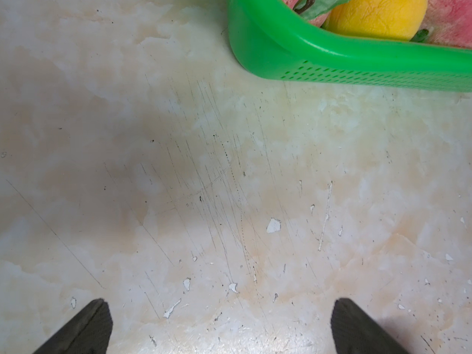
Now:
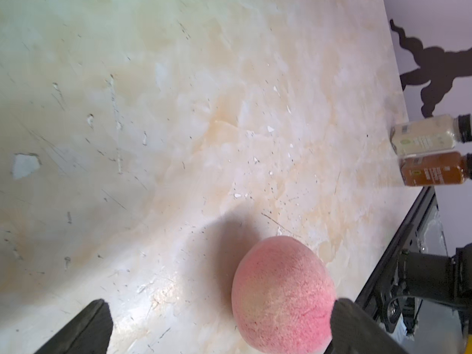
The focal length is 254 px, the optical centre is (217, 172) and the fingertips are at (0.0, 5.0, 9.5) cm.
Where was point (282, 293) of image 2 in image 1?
out of view
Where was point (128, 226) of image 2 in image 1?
[314, 291]
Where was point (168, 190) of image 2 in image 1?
[346, 276]
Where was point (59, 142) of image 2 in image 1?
[292, 217]
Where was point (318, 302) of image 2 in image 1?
out of view
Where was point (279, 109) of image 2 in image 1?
[463, 241]
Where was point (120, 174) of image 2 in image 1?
[319, 251]
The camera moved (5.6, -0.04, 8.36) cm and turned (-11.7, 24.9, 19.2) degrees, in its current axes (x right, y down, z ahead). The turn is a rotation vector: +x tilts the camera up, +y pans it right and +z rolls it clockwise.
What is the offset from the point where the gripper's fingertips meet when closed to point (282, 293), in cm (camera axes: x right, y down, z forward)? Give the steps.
Same point in image 1: out of view, so can't triangulate
Depth by eye ≈ 15.5 cm
Right of the camera ≈ 3.9 cm
Down from the camera ≈ 6.9 cm
Offset = (right, down, depth) − fingertips = (3.9, 6.9, 15.5) − (0.0, 5.0, 9.5) = (3.9, 1.9, 6.0) cm
Between the fingers? no
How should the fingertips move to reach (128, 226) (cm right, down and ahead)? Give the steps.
Same point in image 1: (314, 291)
Lens distortion: small
Corrected for the turn = (314, 291) rotated by (11.7, -24.9, -19.2) degrees = (219, 210)
Shift in x = 219 − 128 = 91 px
Pixels from centre = 219 − 217 = 2 px
Depth = (focal length × move right − pixels from centre × move ahead) / shift = (254 × 5.6 − 2 × 8.36) / 91 = (1422.4 − 16.72) / 91 = 1405.68 / 91 = 15.4 cm
Right of the camera ≈ -5.4 cm
Down from the camera ≈ 3.1 cm
Offset = (right, down, depth) − fingertips = (-5.4, 3.1, 15.4) − (0.0, 5.0, 9.5) = (-5.4, -1.9, 5.9) cm
Between the fingers? no
